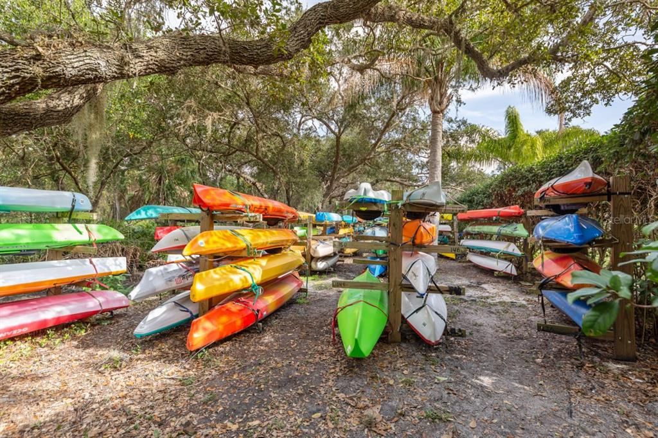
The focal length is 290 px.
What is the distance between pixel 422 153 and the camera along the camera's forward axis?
13.7 m

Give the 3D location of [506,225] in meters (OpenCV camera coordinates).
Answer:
(4.64, 0.16, 7.50)

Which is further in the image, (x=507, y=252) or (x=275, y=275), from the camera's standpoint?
(x=507, y=252)

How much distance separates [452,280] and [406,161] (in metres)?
9.26

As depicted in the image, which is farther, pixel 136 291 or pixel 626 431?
pixel 136 291

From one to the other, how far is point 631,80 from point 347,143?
1001cm

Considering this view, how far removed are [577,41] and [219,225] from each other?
757cm

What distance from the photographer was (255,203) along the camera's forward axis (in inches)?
185

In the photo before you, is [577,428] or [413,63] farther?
[413,63]

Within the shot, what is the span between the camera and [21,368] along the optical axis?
10.5ft

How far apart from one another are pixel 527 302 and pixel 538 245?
2.10 metres

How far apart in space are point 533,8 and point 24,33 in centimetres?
801

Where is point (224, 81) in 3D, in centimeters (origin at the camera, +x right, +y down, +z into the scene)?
(-314, -415, 865)

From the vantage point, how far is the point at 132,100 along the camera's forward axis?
835 centimetres

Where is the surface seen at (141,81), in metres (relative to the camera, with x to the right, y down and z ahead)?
(-5.44, -3.98, 8.34)

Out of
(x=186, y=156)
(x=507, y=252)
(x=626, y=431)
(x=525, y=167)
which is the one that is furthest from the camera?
(x=186, y=156)

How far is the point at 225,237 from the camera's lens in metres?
3.96

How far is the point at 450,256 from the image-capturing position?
10.6 meters

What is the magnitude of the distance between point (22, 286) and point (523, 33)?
8.25 metres

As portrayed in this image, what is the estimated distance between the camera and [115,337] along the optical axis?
3959 mm

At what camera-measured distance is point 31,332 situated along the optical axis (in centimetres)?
388

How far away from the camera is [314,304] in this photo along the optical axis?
5449 mm

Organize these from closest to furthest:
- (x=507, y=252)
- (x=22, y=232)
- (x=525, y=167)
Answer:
(x=22, y=232) < (x=507, y=252) < (x=525, y=167)
